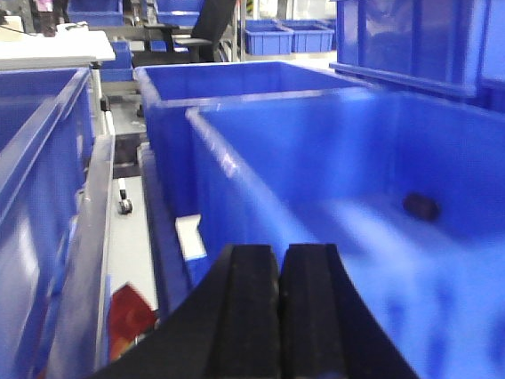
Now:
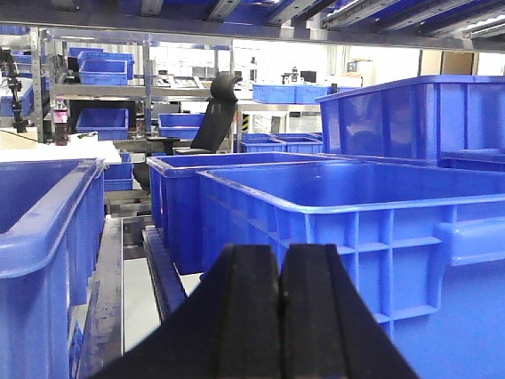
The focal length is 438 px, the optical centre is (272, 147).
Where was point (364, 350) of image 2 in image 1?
on the gripper
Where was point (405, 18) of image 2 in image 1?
out of view
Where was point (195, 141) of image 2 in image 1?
[195, 29]
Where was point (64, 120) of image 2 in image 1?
[49, 8]
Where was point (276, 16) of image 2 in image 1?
out of view
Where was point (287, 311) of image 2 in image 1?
on the gripper
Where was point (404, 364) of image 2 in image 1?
on the gripper
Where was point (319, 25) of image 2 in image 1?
out of view
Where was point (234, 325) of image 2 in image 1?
on the gripper
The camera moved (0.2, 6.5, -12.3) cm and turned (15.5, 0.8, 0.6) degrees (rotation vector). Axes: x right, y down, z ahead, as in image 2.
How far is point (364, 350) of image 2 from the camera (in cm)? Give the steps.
In image 1: it moves with the camera, so can't triangulate
Depth ≈ 7.5 cm
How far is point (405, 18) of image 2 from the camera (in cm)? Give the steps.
In image 1: out of view, so can't triangulate
Depth ≈ 111.1 cm
